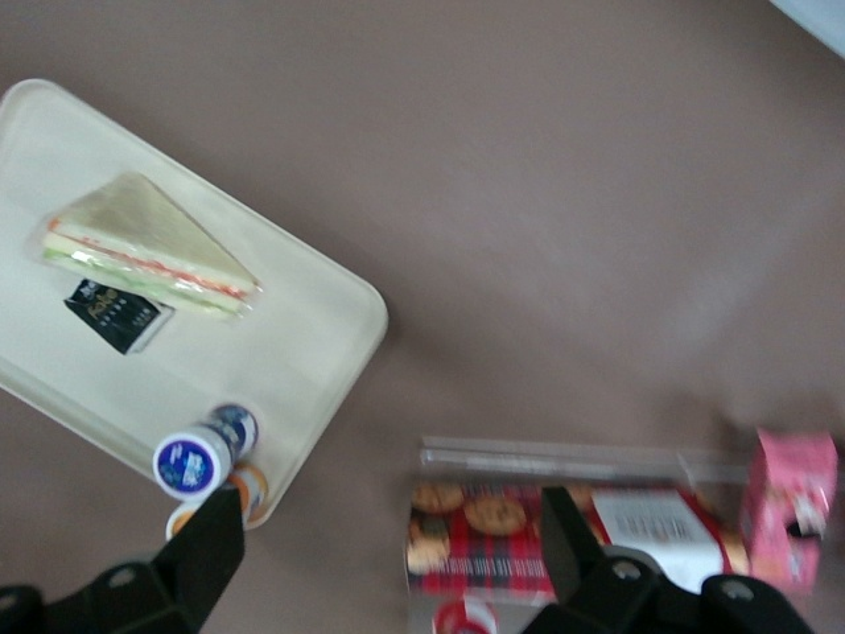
Q: Where does the red plaid cookie box at (494, 543) sit, left or right, with respect to the gripper?
A: Right
Q: I want to know how far the red plaid cookie box at (494, 543) is from the camera.
A: 14.2 inches
